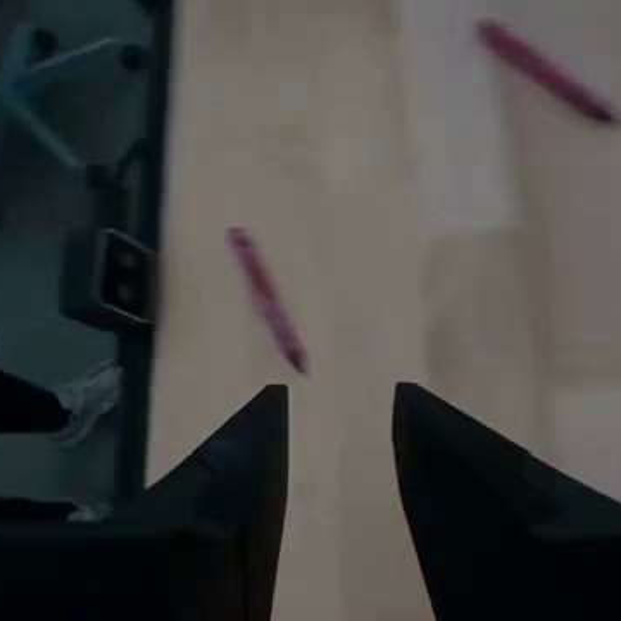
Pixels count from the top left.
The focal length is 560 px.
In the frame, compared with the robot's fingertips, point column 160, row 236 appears higher.
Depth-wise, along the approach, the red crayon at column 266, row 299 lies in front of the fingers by 18.9 cm.
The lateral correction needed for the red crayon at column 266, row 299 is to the left.
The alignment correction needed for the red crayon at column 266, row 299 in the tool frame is 2.0 cm to the left and 4.3 cm down.
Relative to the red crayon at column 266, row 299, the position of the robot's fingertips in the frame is lower.
